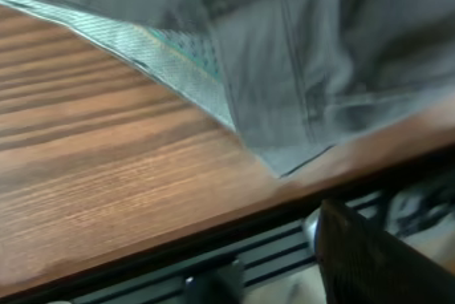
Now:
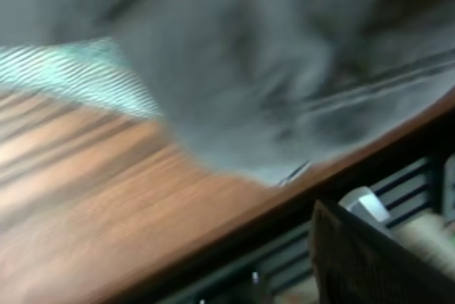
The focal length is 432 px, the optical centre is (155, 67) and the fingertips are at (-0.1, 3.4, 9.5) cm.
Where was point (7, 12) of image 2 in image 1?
out of view
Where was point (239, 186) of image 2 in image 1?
[238, 184]
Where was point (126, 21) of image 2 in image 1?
[221, 22]
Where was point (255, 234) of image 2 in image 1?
[240, 229]
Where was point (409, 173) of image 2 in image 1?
[364, 203]
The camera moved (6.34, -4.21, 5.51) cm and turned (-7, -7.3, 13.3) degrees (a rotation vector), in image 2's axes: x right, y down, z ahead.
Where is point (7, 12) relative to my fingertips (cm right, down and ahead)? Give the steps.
In image 1: out of view, so can't triangulate
Estimated depth ≈ 16.2 cm
Right of the camera = (x - centre x) * depth / focal length = (7 - 155) * 16.2 / 432 = -5.5 cm
Down from the camera = (y - centre y) * depth / focal length = (12 - 67) * 16.2 / 432 = -2.1 cm
From the fingertips = (right, down, depth) - fingertips = (-5.5, -2.1, 16.2) - (-0.1, 3.4, 9.5) = (-5.4, -5.5, 6.7) cm
Between the fingers? no
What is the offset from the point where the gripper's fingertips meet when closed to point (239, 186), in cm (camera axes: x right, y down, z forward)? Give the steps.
In image 1: (238, 184)
Lens distortion: small
Without the rotation = (238, 184) rotated by (7, 7.3, -13.3) degrees = (313, 104)
Disparity in y = 104 - 186 = -82 px
Pixels from centre = 104 - 67 = 37 px
Depth = (focal length * move down - pixels from centre * move ahead) / disparity = (432 * (-4.21) - 37 * 5.51) / (-82) = (-1818.72 - 203.87) / (-82) = -2022.59 / (-82) = 24.7 cm
Right of the camera = (x - centre x) * depth / focal length = (239 - 155) * 24.7 / 432 = 4.8 cm
Down from the camera = (y - centre y) * depth / focal length = (186 - 67) * 24.7 / 432 = 6.8 cm
From the fingertips = (right, down, depth) - fingertips = (4.8, 6.8, 24.7) - (-0.1, 3.4, 9.5) = (4.9, 3.4, 15.2) cm
Between the fingers? no
